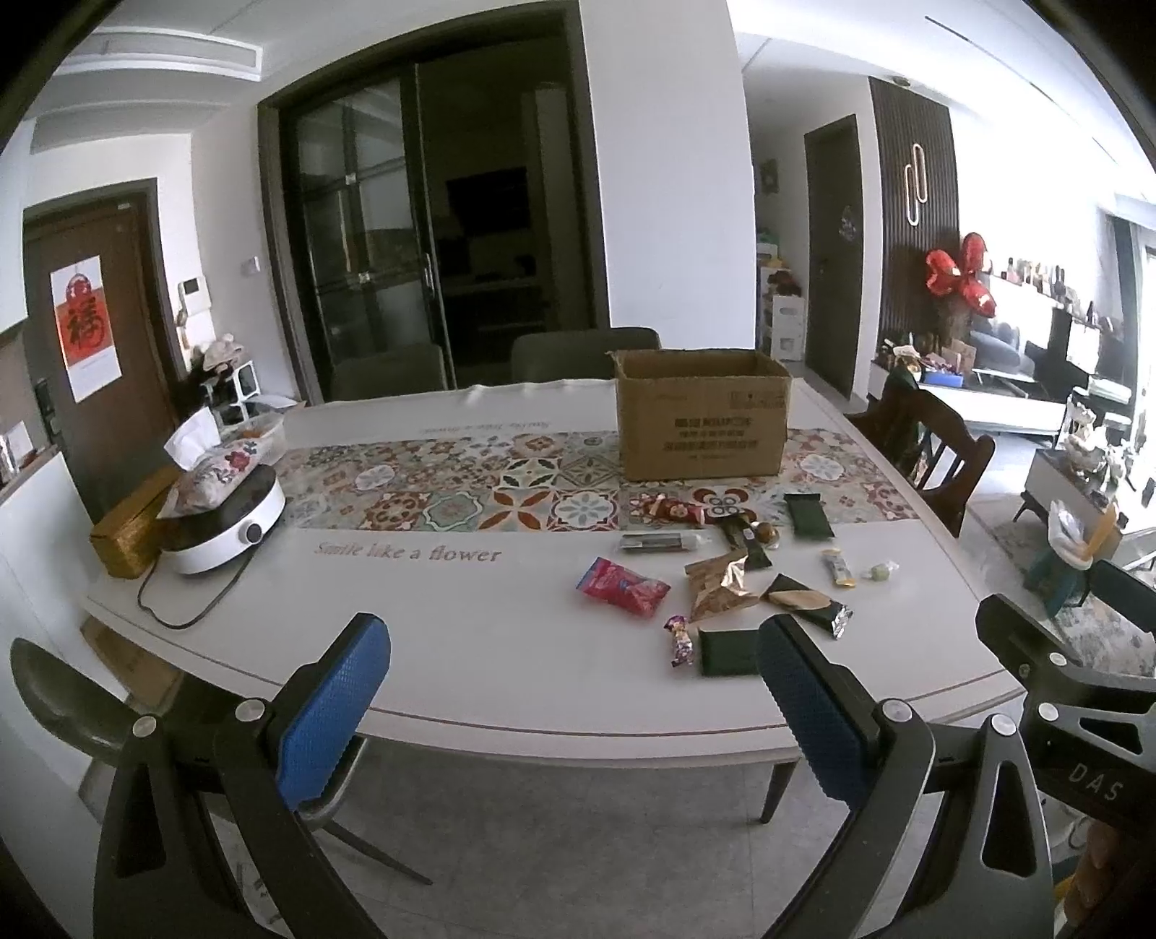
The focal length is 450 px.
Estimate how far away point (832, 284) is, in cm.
273.2
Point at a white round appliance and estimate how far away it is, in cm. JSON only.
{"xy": [223, 523], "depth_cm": 49.9}
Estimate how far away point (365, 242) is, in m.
1.630
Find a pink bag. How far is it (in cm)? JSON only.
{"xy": [622, 586], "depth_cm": 41.5}
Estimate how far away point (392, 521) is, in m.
0.585
